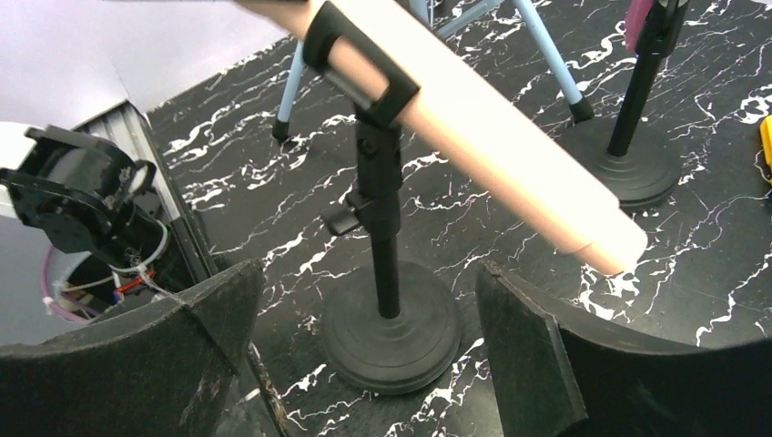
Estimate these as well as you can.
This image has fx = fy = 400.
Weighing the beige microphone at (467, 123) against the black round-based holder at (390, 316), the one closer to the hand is the beige microphone.
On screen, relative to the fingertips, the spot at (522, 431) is lower.
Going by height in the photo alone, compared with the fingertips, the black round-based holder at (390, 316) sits lower.
